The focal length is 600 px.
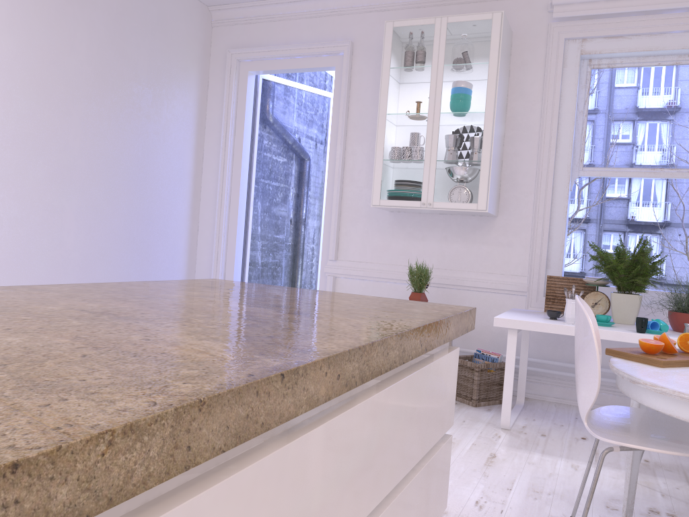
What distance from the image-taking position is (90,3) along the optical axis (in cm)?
405

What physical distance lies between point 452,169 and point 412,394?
3303mm

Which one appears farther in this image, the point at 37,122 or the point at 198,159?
the point at 198,159

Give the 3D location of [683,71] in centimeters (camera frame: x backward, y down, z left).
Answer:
(-393, -124, -223)

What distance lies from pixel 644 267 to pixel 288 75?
160 inches

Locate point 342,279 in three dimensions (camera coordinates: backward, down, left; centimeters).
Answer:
(-474, 16, 1)

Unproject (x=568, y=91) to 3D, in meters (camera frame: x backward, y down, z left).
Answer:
(-4.11, -1.15, -1.54)

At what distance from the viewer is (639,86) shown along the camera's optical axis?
403 centimetres

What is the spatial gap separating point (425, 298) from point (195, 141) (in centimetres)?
253

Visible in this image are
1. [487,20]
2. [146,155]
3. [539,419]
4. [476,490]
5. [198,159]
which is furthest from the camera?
[198,159]

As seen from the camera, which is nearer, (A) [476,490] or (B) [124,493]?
(B) [124,493]

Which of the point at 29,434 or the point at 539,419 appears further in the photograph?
the point at 539,419

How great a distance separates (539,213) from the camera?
414 centimetres

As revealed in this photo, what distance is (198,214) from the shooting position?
17.3 feet

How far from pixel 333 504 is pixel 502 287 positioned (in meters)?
3.78

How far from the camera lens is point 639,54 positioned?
3.98m

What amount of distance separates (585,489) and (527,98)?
106 inches

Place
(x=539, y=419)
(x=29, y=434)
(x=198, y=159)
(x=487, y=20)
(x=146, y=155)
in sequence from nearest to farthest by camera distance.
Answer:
1. (x=29, y=434)
2. (x=539, y=419)
3. (x=487, y=20)
4. (x=146, y=155)
5. (x=198, y=159)

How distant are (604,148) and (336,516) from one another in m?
4.07

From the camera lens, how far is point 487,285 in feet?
14.0

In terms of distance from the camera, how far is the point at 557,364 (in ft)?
13.2

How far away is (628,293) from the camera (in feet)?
11.5

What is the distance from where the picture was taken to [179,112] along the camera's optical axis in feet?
16.3
